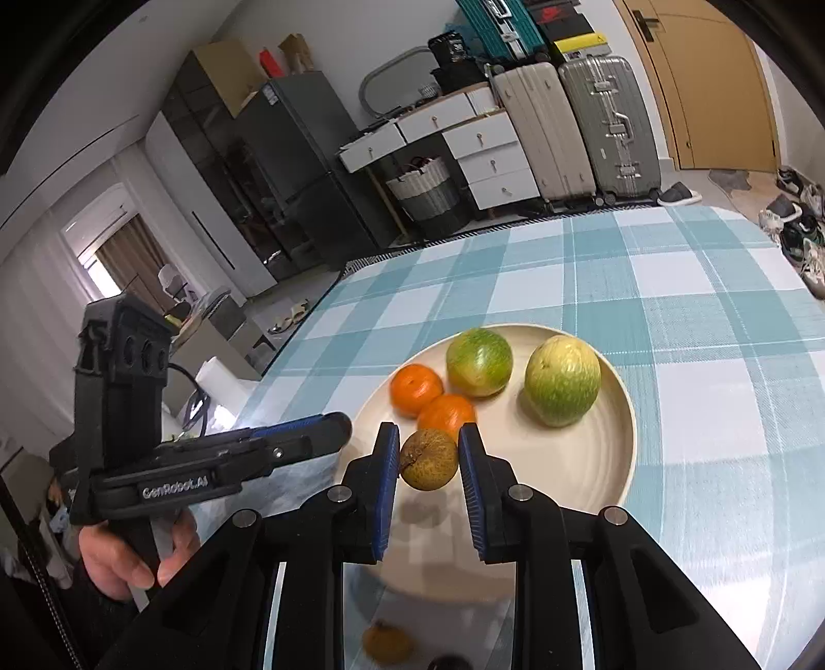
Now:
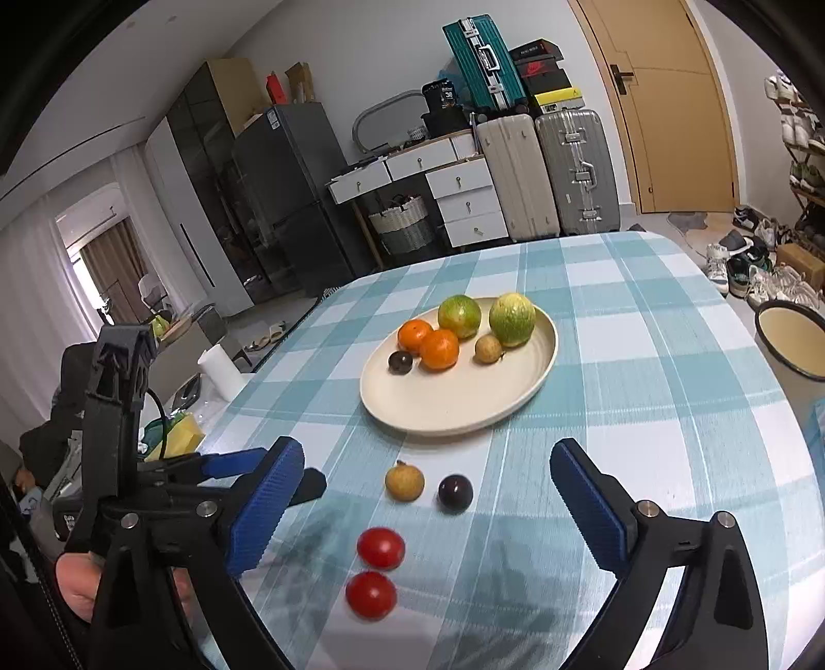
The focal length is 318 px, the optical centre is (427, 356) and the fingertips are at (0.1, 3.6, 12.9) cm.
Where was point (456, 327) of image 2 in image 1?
[473, 387]
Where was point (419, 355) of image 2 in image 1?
[418, 427]
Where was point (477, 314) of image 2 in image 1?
[506, 364]
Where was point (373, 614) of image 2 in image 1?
out of view
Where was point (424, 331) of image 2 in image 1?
[426, 387]
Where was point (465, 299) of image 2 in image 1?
[486, 340]
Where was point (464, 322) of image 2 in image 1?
[485, 382]
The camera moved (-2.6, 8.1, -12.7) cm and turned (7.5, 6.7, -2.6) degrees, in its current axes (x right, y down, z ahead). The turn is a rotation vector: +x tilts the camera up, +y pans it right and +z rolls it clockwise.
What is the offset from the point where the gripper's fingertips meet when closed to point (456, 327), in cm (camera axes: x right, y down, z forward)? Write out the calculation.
Same point in image 1: (473, 387)
Lens distortion: small
Corrected for the turn = (473, 387) rotated by (-7.5, -6.7, 2.6) degrees = (434, 431)
Parallax in y = 431 − 327 = 104 px
Pixels from centre = 431 − 356 = 75 px
Depth = (focal length × move down − pixels from centre × move ahead) ÷ parallax = (318 × 8.1 − 75 × (-12.7)) ÷ 104 = (2575.8 − (-952.5)) ÷ 104 = 3528.3 ÷ 104 = 33.9 cm
Right of the camera = (x − centre x) × depth ÷ focal length = (456 − 427) × 33.9 ÷ 318 = 3.1 cm
Down from the camera = (y − centre y) × depth ÷ focal length = (327 − 356) × 33.9 ÷ 318 = -3.1 cm
From the fingertips = (right, down, depth) − fingertips = (3.1, -3.1, 33.9) − (0.1, 3.6, 12.9) = (3.0, -6.7, 21.0) cm
Would the fingertips close on that exact spot? no
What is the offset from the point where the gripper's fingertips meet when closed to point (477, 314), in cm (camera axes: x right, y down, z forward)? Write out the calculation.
Same point in image 1: (506, 364)
Lens distortion: small
Corrected for the turn = (506, 364) rotated by (-7.5, -6.7, 2.6) degrees = (467, 408)
Parallax in y = 408 − 314 = 94 px
Pixels from centre = 408 − 356 = 52 px
Depth = (focal length × move down − pixels from centre × move ahead) ÷ parallax = (318 × 8.1 − 52 × (-12.7)) ÷ 94 = (2575.8 − (-660.4)) ÷ 94 = 3236.2 ÷ 94 = 34.4 cm
Right of the camera = (x − centre x) × depth ÷ focal length = (477 − 427) × 34.4 ÷ 318 = 5.4 cm
Down from the camera = (y − centre y) × depth ÷ focal length = (314 − 356) × 34.4 ÷ 318 = -4.5 cm
From the fingertips = (right, down, depth) − fingertips = (5.4, -4.5, 34.4) − (0.1, 3.6, 12.9) = (5.3, -8.1, 21.5) cm
Would the fingertips close on that exact spot? no
